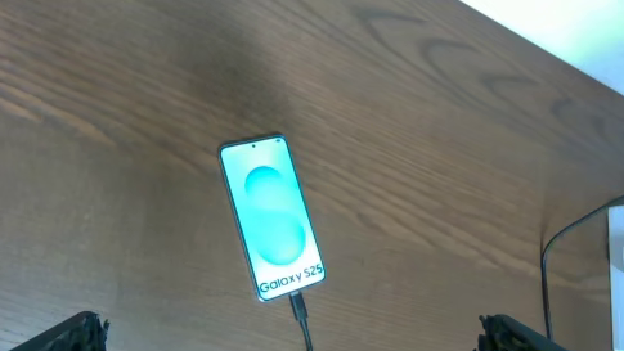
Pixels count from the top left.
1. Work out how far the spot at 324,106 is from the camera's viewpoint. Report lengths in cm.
Maybe 45.0 centimetres.
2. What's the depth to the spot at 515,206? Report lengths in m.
Roughly 0.542 metres from the viewpoint.
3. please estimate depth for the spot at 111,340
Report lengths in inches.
Depth: 12.3 inches.
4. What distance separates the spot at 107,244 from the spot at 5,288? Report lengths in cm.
Roughly 7.5 centimetres.
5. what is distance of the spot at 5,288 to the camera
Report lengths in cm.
It's roughly 29.0 centimetres from the lens.
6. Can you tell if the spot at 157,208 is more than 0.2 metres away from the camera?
Yes
